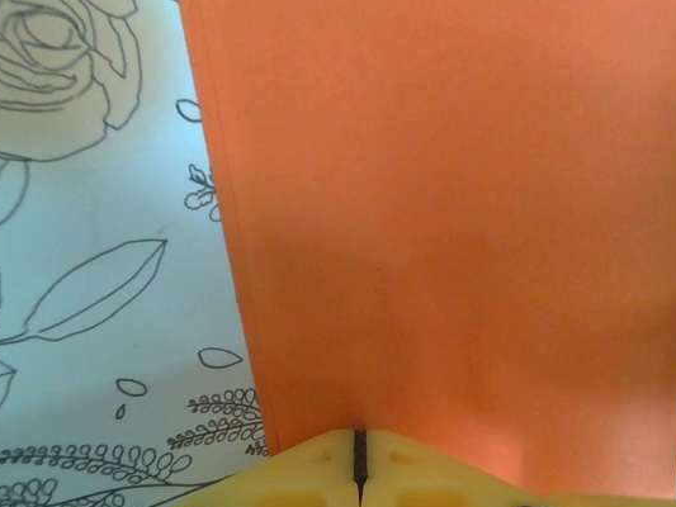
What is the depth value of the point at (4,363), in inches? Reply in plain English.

The camera is separated from the point at (4,363) by 2.5 inches.

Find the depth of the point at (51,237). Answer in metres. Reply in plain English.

The camera sees the point at (51,237) at a depth of 0.064 metres.

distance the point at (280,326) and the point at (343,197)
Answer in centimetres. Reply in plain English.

Taking depth into account, the point at (280,326) and the point at (343,197) are 2.3 centimetres apart.

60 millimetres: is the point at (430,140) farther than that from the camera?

Yes.

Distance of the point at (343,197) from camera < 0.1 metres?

Yes.

